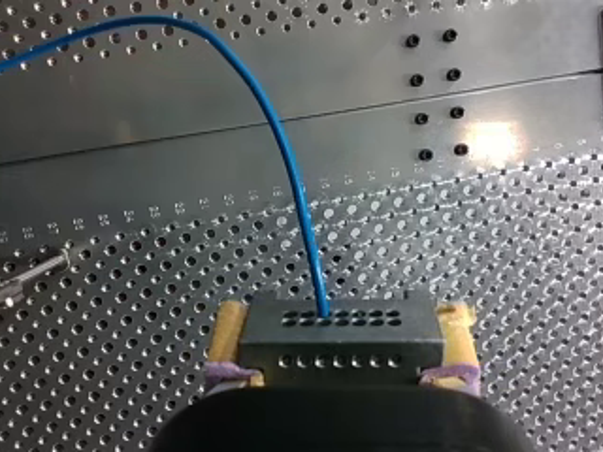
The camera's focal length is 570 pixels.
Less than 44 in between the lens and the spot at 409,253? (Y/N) Y
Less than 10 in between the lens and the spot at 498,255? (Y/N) N
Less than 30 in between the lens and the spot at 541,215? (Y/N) Y
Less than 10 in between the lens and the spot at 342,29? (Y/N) N
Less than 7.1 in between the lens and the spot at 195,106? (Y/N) N
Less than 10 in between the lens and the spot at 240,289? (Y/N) N
